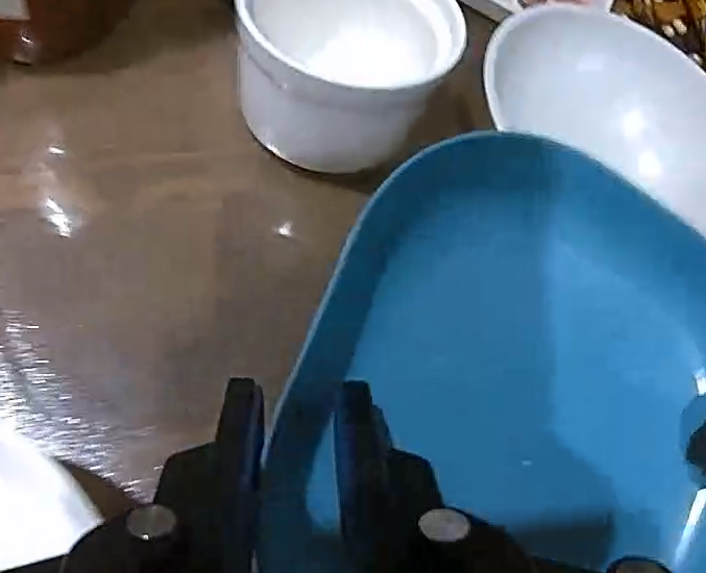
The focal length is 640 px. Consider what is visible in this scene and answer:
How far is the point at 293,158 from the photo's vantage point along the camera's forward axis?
0.808 feet

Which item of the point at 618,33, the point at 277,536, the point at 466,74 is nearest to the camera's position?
the point at 277,536

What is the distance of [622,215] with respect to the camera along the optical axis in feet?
0.496

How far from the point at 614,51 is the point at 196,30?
0.200 metres

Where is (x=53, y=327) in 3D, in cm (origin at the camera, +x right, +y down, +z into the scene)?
(-10.4, 1.6, 20.6)

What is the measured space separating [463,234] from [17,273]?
0.525 ft

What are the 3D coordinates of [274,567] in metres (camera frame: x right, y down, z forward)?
(-0.013, 0.051, 0.108)

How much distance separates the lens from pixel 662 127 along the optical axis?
280mm

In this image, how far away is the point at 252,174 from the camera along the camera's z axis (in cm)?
25.2

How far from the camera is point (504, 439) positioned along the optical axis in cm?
14.1

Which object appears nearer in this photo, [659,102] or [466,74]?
[659,102]

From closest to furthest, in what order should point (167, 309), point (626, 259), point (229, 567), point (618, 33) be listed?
point (229, 567) < point (626, 259) < point (167, 309) < point (618, 33)

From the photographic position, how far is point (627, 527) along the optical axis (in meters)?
0.140

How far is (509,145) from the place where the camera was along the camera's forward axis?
0.145m

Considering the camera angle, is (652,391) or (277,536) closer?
(277,536)

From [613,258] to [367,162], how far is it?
0.119m

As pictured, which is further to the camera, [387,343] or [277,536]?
[387,343]

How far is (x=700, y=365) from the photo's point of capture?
0.154 metres

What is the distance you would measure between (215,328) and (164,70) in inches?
4.96

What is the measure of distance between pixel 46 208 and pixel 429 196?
157 mm

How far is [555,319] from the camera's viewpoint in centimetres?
15.2

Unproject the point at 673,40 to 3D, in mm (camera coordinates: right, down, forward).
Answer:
(203, -149, 343)

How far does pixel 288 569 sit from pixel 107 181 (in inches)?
7.00
